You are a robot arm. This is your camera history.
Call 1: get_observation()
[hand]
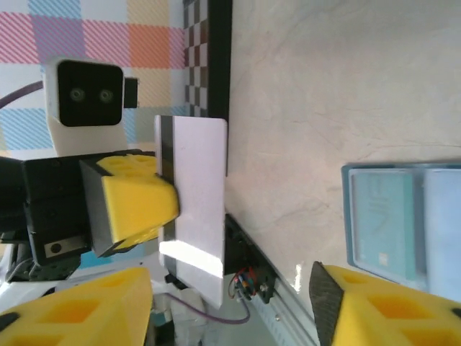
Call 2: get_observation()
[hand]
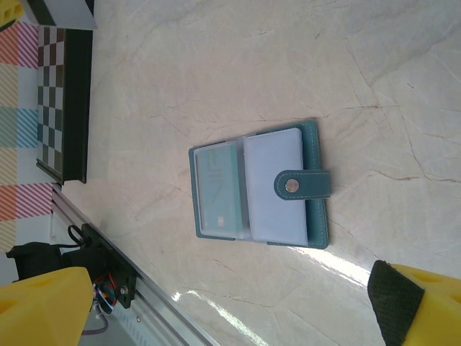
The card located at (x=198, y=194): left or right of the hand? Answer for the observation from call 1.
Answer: left
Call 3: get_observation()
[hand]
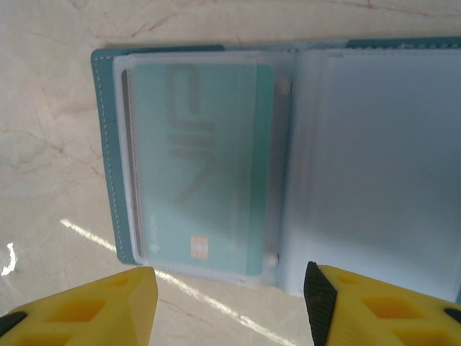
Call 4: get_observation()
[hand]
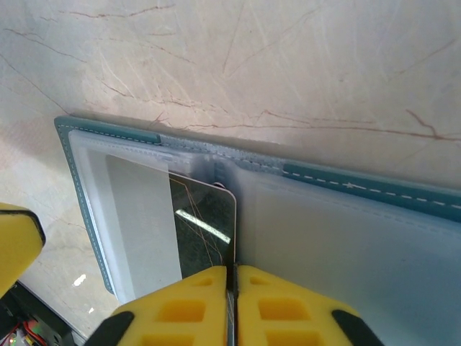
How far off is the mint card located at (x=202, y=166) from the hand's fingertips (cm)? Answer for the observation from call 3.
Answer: 5cm
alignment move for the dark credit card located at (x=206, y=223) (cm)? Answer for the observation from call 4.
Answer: left by 1cm; up by 2cm
